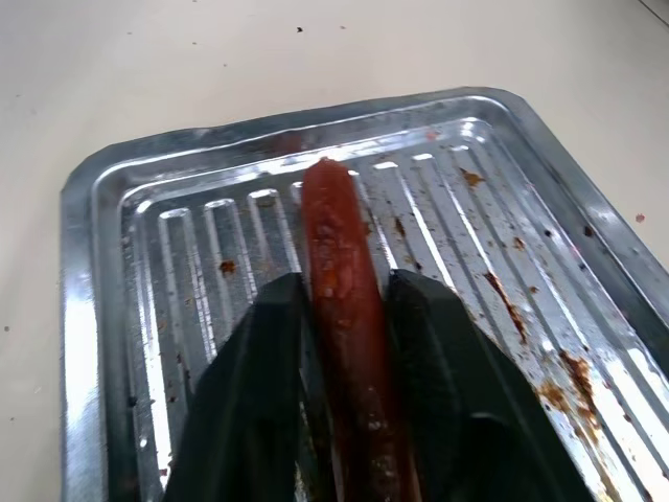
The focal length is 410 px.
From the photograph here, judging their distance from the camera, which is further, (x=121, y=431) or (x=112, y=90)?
(x=112, y=90)

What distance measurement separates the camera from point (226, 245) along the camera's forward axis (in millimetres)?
115

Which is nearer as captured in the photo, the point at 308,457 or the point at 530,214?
the point at 308,457

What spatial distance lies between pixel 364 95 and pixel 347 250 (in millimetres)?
87

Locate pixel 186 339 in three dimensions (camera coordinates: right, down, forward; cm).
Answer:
(-3.5, 2.2, 10.1)

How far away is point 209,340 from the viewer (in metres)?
0.101

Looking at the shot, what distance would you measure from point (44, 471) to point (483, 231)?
0.127 meters

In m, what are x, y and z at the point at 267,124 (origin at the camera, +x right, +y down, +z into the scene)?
(-0.019, -0.038, 0.126)

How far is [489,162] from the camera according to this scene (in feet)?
0.458

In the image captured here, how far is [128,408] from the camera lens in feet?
0.299

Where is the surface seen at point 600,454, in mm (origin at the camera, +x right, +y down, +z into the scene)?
(65, 49, 98)

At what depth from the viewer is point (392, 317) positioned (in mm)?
93

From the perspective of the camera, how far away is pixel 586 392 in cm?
10.4

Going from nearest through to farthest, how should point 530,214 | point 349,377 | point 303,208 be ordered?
point 349,377 < point 303,208 < point 530,214

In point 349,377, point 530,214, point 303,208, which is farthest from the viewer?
point 530,214

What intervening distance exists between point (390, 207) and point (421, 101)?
39 millimetres

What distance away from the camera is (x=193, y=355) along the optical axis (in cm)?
9.9

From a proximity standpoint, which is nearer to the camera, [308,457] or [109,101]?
[308,457]

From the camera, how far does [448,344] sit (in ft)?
0.218

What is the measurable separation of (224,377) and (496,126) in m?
0.127

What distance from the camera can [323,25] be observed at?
177 millimetres

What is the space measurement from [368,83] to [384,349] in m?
0.115

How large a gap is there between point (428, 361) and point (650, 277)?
0.282 feet
